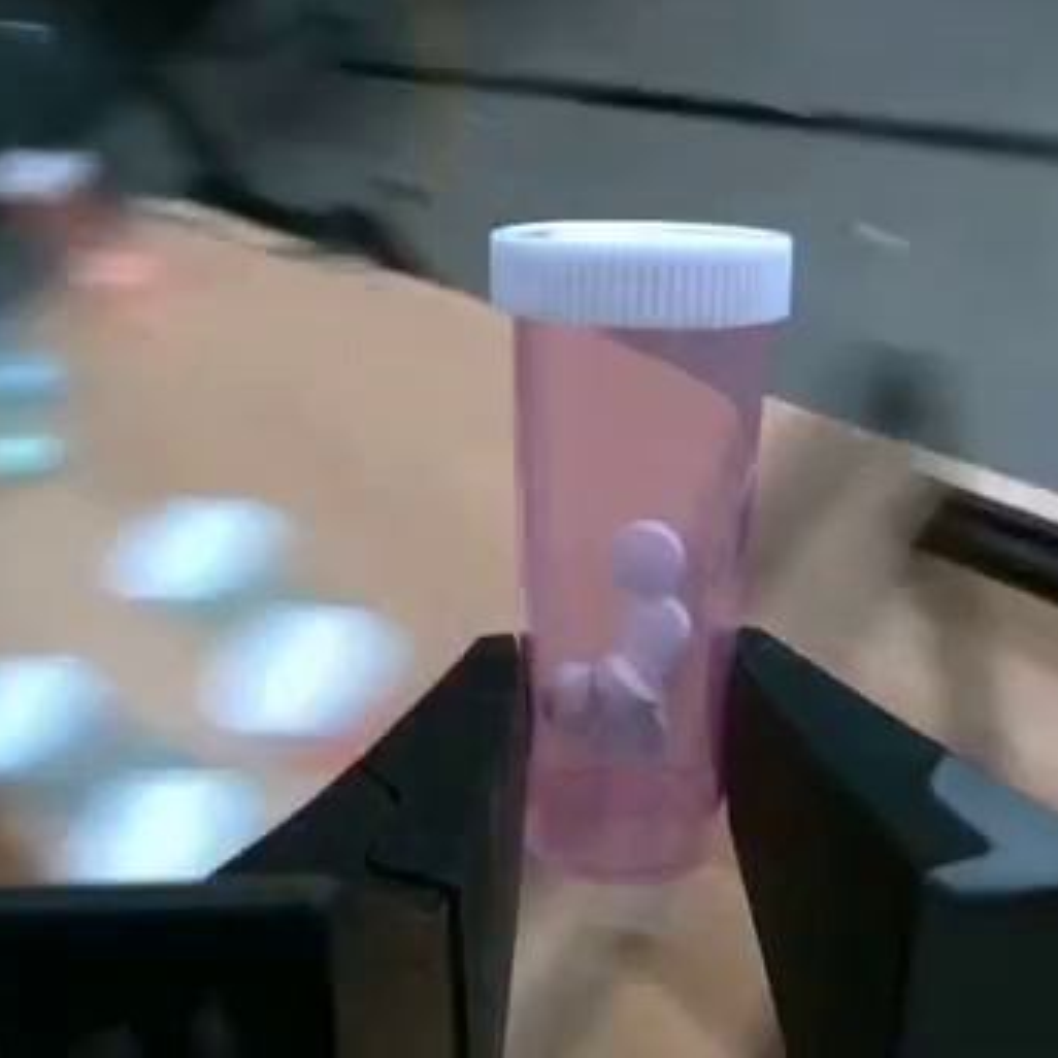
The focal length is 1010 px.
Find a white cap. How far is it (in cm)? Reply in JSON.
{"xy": [648, 273], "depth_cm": 8.4}
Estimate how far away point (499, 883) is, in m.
0.079
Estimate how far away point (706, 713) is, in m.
0.102
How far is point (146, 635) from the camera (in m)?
0.281
